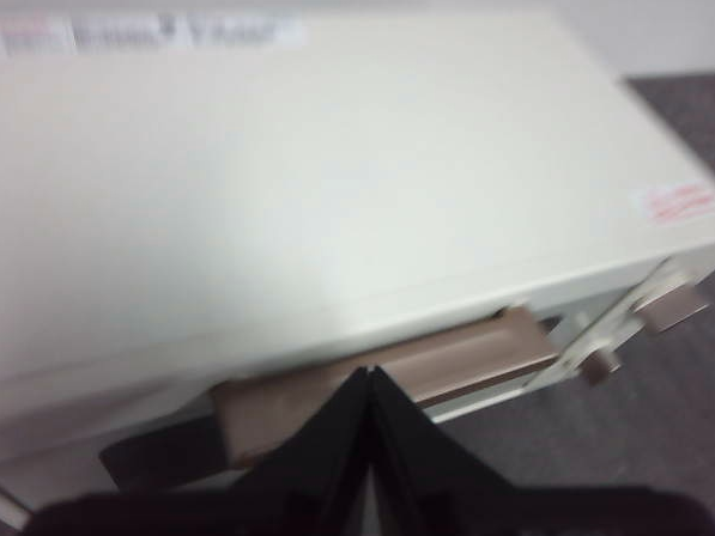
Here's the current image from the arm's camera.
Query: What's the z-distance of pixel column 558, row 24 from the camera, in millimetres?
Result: 362
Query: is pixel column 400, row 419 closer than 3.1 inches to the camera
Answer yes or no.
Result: No.
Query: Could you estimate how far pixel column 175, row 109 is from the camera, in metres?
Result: 0.247
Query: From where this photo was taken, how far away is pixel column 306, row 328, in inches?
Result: 7.5
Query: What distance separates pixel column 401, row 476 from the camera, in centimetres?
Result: 8.3
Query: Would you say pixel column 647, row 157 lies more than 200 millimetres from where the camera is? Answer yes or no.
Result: Yes.
